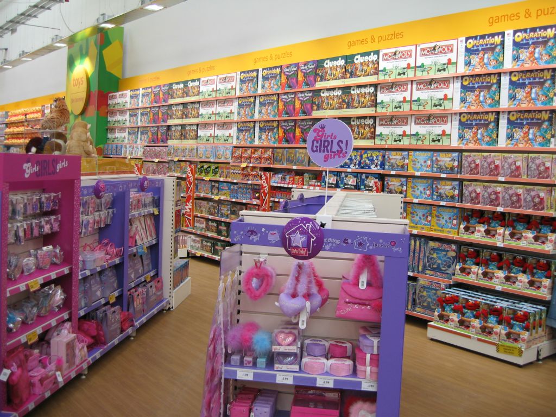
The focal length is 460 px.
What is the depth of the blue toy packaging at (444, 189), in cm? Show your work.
Endpoints: (432, 190), (460, 190)
Real span ≈ 30.5 cm
Span in the image = 460 - 432 = 28 px
Depth = focal length × real span / span in the image = 460 × 30.5 / 28 = 501.1 cm
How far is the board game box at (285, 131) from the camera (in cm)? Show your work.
Endpoints: (287, 120), (287, 144)
Real span ≈ 35.3 cm
Span in the image = 144 - 120 = 24 px
Depth = focal length × real span / span in the image = 460 × 35.3 / 24 = 676.6 cm
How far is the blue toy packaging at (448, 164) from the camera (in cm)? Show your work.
Endpoints: (432, 162), (460, 162)
Real span ≈ 29.9 cm
Span in the image = 460 - 432 = 28 px
Depth = focal length × real span / span in the image = 460 × 29.9 / 28 = 491.2 cm
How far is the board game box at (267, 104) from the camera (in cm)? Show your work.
Endpoints: (268, 94), (268, 118)
Real span ≈ 35.3 cm
Span in the image = 118 - 94 = 24 px
Depth = focal length × real span / span in the image = 460 × 35.3 / 24 = 676.6 cm
